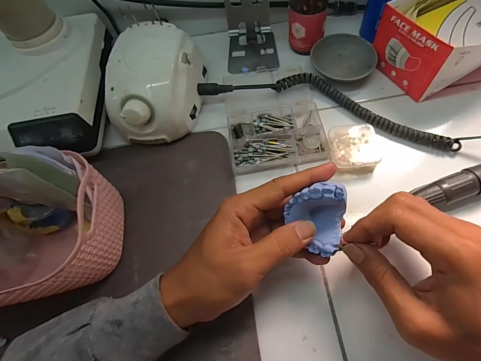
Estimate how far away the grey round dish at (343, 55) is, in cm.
39.5
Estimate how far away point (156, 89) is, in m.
0.310
